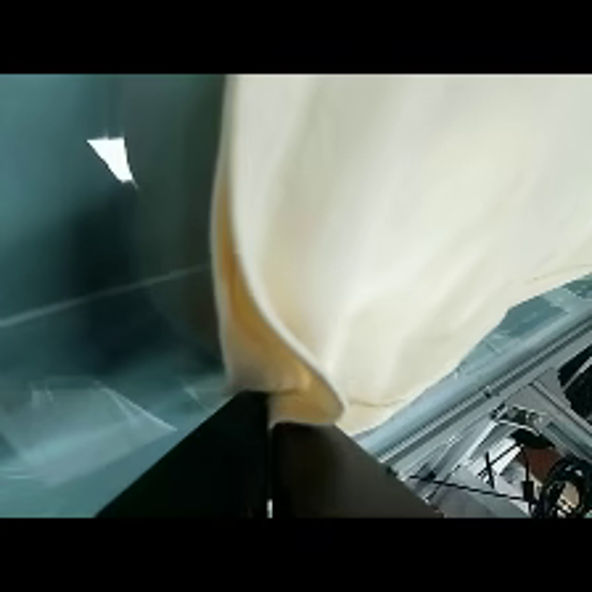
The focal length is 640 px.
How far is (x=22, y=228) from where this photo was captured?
98 millimetres

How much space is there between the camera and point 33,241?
3.97 inches

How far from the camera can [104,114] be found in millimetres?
93

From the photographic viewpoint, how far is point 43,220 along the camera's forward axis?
0.325 feet

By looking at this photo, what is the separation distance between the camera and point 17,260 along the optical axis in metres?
0.10

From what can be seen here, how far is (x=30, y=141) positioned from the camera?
0.292ft

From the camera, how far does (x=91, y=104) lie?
0.09 metres
